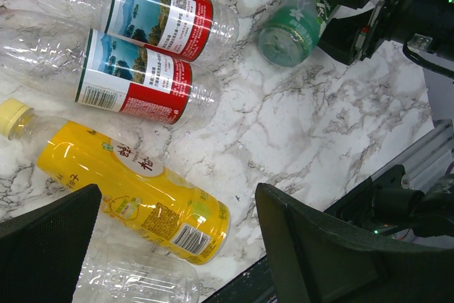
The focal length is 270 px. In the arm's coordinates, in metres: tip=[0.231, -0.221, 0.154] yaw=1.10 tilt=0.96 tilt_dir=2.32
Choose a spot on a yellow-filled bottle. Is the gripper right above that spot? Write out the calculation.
Yellow-filled bottle: at (162, 207)
Going straight down, the gripper lands at: (135, 178)
Error right in the picture ≈ 0.022 m
Error up in the picture ≈ -0.026 m
Picture right, in the arm's axes = (cos(yaw), sin(yaw)) = (cos(1.10), sin(1.10)) = (0.454, 0.891)
Picture up, in the arm's axes = (-sin(yaw), cos(yaw)) = (-0.891, 0.454)
Move = error right × picture right + error up × picture up = 0.022 × (0.454, 0.891) + (-0.026) × (-0.891, 0.454) = (0.033, 0.008) m
Goal = tip + move = (0.231, -0.221) + (0.033, 0.008) = (0.264, -0.213) m
Length of the move = √(0.033² + 0.008²) = 0.034 m
Lined up (within 0.02 m)? 0.034 ≥ 0.02, so no
